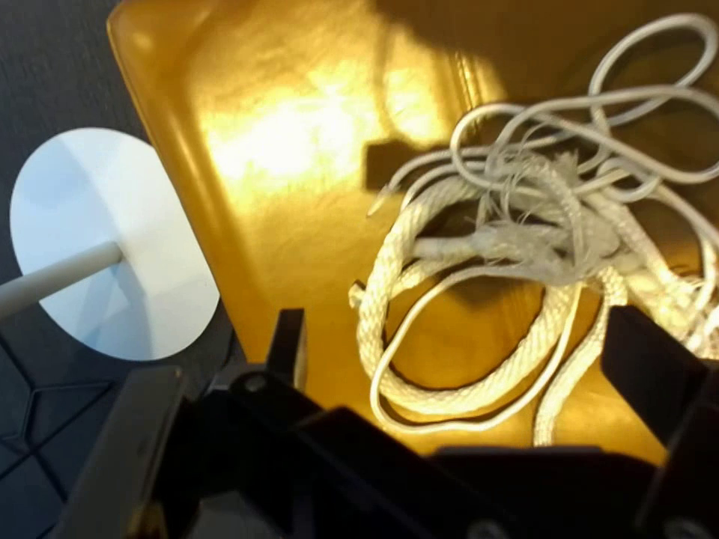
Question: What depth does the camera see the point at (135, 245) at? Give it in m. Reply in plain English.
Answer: It's 1.32m away.

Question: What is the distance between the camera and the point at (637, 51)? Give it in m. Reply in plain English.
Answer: Estimated at 0.30m.

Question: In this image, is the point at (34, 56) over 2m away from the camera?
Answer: Nope

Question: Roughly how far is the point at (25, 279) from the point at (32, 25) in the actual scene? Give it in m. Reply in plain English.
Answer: Somewhere around 0.59m.

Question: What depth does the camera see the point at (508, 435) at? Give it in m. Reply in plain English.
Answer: About 0.40m.

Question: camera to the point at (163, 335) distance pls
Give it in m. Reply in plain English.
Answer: Its depth is about 1.38m.

